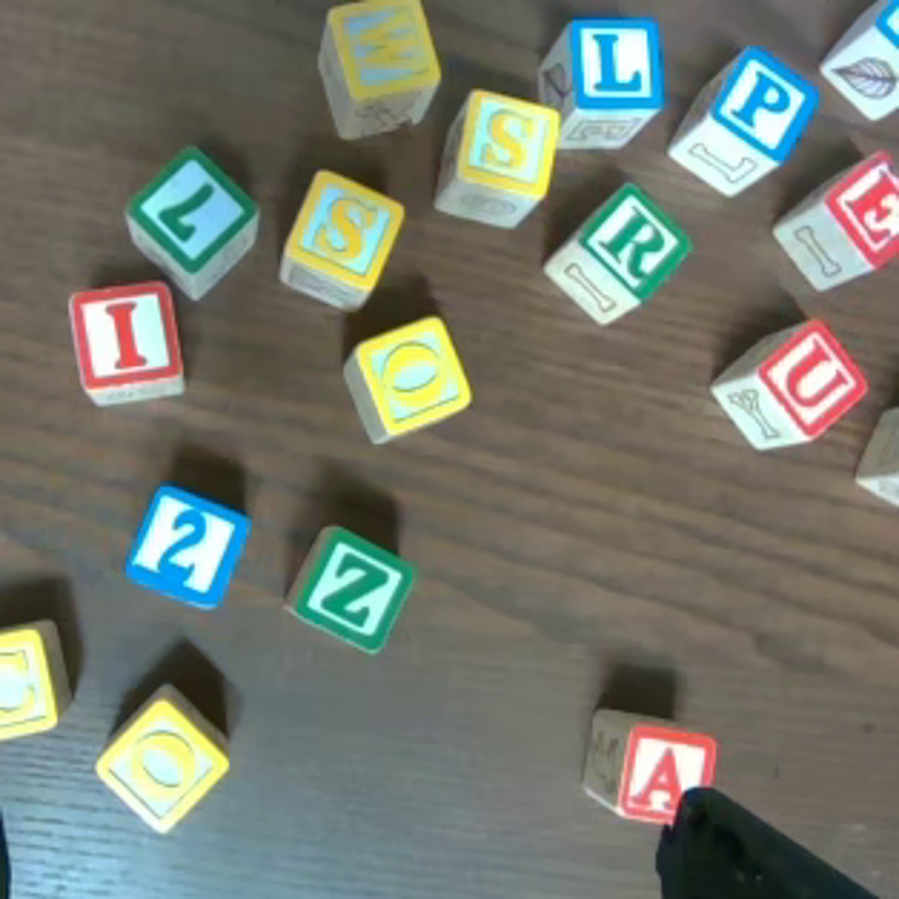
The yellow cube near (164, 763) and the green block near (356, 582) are 78 millimeters apart.
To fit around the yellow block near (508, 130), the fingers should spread 30 millimeters.
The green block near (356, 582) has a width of 32 millimeters.
